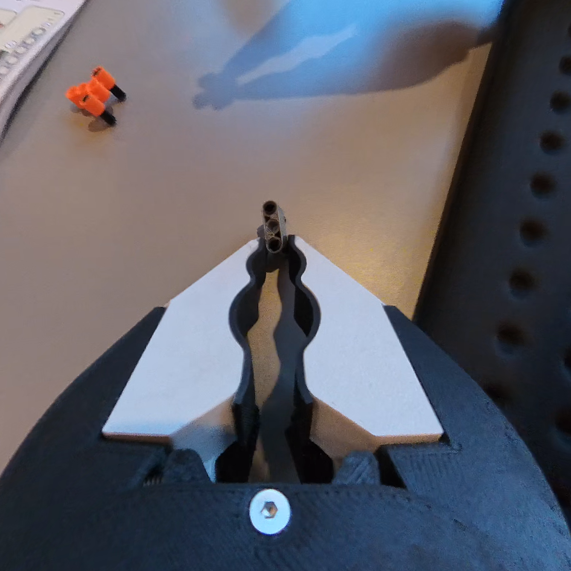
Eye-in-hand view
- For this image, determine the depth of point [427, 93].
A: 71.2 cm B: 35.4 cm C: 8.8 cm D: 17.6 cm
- D
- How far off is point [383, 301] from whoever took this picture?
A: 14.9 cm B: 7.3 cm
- A
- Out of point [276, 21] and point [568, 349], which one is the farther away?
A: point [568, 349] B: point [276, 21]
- B
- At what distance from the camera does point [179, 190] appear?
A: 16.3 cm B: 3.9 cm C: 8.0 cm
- A
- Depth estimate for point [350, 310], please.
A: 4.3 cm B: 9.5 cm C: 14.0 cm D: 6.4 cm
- B
